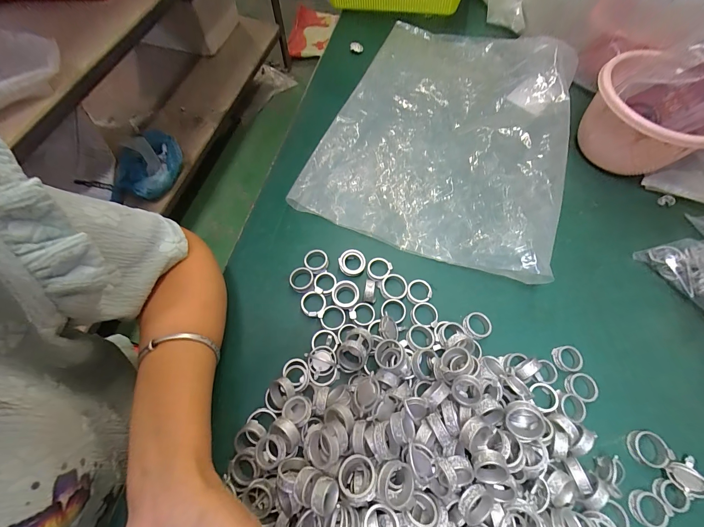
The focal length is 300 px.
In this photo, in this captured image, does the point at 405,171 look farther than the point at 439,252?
Yes

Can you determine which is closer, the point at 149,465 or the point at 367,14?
the point at 149,465

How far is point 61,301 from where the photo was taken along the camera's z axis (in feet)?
0.619

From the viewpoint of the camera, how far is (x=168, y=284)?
10.27 inches

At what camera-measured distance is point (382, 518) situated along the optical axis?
0.214 m

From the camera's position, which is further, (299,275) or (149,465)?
(299,275)

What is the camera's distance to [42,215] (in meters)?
0.167

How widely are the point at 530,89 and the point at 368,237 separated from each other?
302 mm

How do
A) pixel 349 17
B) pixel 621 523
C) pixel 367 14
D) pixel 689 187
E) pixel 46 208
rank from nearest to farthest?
pixel 46 208 → pixel 621 523 → pixel 689 187 → pixel 349 17 → pixel 367 14

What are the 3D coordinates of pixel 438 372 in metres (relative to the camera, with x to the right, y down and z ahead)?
(0.076, 0.096, 0.268)

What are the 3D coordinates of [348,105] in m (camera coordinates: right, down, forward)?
(-0.005, -0.211, 0.404)

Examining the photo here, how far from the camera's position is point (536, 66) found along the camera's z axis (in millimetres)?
408

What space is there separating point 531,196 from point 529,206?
0.049 ft

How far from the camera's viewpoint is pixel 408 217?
36.1 cm

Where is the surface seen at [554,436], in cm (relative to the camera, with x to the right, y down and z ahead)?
(16.7, 14.3, 25.1)

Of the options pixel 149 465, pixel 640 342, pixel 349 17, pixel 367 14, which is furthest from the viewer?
pixel 367 14

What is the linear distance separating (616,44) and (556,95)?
0.105 meters

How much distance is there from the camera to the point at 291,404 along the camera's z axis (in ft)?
0.827

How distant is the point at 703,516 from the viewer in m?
0.249

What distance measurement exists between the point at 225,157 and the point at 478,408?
4.571ft

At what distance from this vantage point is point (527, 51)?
423 mm

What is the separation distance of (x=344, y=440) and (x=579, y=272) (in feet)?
1.002

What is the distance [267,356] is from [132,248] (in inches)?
5.77
